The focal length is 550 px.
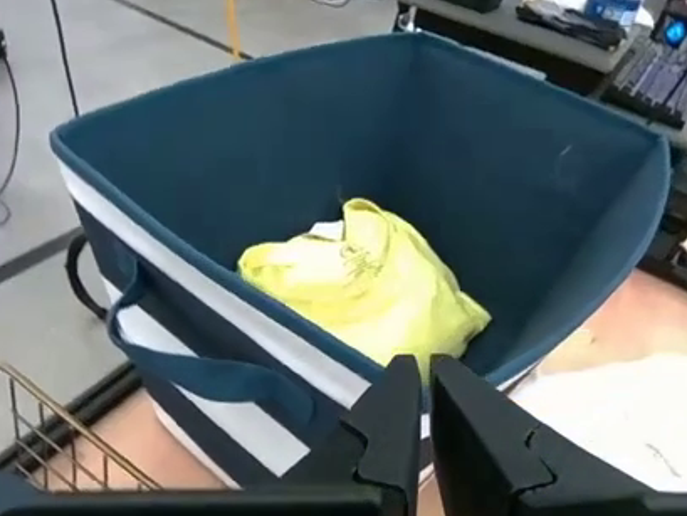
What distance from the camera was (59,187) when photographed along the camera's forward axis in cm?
227.5

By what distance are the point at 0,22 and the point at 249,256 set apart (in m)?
3.804

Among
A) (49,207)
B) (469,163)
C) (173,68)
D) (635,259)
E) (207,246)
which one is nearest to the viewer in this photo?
(635,259)

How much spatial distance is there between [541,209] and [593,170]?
62 millimetres

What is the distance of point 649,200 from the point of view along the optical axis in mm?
380

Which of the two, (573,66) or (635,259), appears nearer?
(635,259)

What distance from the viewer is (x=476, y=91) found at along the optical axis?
1.738 ft

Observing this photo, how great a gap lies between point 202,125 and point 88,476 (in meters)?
0.285

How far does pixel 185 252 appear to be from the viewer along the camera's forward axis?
0.247 meters

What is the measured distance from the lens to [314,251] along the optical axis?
505 millimetres

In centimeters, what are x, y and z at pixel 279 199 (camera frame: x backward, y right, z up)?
(-50.6, -5.8, 5.4)

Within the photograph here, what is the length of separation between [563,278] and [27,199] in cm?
223.5

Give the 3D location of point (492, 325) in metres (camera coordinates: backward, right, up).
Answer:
(-0.597, 0.167, -0.075)

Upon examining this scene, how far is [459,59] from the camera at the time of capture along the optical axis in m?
0.531

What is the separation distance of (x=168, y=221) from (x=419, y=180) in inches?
11.70

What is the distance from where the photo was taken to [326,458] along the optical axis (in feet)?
0.213

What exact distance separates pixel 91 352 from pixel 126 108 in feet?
4.922

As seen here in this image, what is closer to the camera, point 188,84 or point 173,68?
point 188,84

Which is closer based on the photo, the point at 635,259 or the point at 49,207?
the point at 635,259

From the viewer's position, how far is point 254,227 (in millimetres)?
491

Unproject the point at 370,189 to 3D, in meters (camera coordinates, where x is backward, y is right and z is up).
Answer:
(-0.605, 0.030, 0.076)

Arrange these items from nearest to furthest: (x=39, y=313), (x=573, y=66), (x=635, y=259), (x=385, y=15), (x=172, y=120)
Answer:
1. (x=635, y=259)
2. (x=172, y=120)
3. (x=573, y=66)
4. (x=39, y=313)
5. (x=385, y=15)

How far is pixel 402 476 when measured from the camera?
0.060 metres
